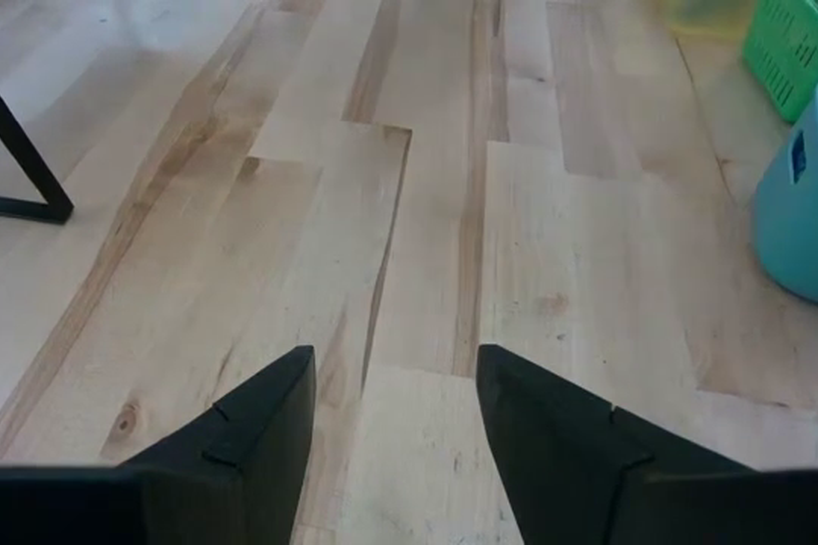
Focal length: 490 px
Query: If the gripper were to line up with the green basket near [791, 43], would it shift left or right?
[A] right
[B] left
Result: A
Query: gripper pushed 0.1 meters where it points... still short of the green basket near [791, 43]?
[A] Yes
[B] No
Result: A
